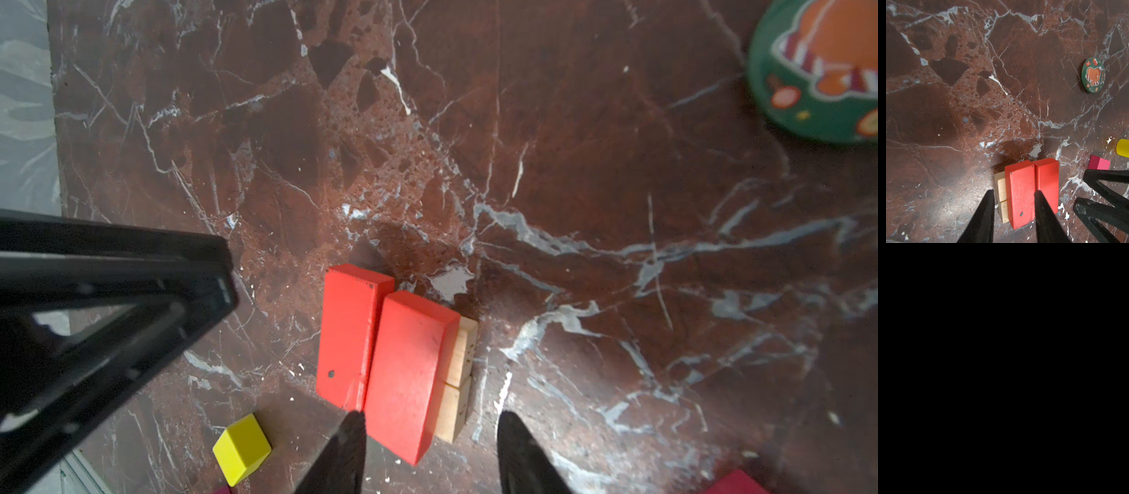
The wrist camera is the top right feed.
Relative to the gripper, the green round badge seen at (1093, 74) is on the right.
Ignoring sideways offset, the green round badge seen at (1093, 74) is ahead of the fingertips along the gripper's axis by 14.7 cm.
